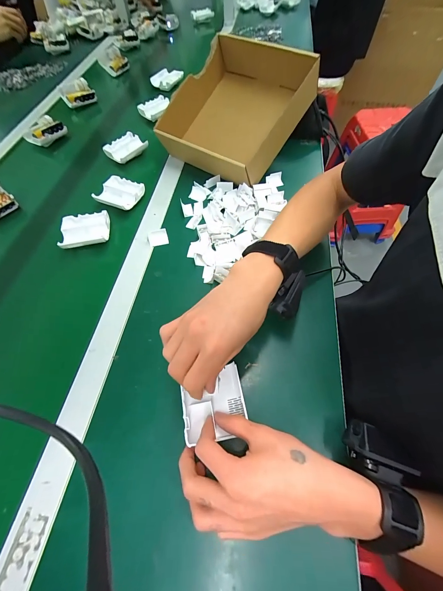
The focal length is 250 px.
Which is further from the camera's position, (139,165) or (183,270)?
(139,165)

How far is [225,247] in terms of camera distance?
42.2 centimetres

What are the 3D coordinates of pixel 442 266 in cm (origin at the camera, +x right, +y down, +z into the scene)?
(17.1, -2.3, 19.6)

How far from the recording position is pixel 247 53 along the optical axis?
49.2cm

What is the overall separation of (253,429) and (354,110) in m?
1.838

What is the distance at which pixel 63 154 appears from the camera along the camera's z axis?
624 mm

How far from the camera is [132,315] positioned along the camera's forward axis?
377 mm

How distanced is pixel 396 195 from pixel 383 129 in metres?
0.996

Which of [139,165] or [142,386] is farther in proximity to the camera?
[139,165]

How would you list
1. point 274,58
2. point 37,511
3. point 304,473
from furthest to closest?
point 274,58, point 37,511, point 304,473

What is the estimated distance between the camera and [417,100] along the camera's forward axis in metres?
1.461

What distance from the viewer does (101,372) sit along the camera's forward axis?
33.4 cm

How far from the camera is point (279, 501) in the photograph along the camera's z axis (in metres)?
0.208

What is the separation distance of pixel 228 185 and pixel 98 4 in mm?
1077

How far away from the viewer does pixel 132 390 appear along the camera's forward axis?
32.0cm

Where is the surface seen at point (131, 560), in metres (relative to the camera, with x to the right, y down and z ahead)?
(-0.085, 0.249, 0.239)

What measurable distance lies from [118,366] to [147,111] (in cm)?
62.8

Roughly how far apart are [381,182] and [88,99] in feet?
2.589

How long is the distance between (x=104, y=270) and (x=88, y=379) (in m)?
0.218

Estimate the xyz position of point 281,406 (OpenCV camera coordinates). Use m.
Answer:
(0.077, 0.144, 0.329)

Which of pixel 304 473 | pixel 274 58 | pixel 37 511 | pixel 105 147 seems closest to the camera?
pixel 304 473

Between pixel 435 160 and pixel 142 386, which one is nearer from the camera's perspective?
pixel 435 160

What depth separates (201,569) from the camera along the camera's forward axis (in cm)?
23.9
